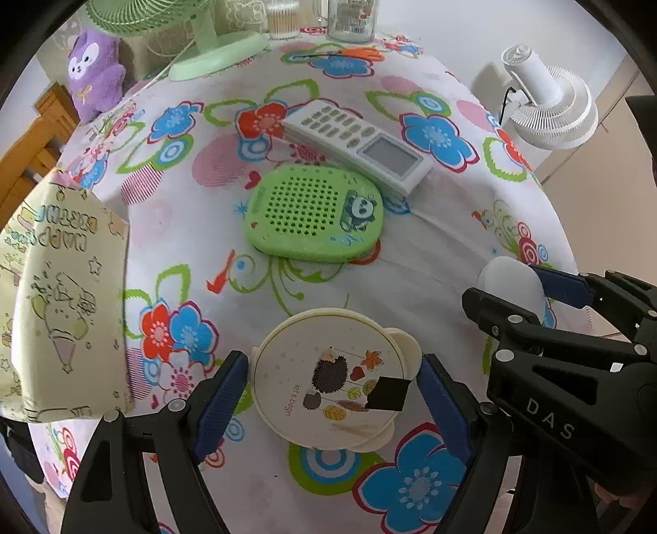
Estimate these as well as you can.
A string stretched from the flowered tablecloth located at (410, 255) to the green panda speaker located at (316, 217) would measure 0.067m.
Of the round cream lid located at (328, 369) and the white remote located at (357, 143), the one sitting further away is the white remote.
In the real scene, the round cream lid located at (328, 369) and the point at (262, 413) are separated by 0.041m, point to point.
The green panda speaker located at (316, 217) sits 0.159m from the camera.
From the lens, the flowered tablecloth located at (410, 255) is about 0.162m away.
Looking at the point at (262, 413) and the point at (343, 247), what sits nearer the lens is the point at (262, 413).
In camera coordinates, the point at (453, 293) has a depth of 0.156m.
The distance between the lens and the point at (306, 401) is 0.108m.
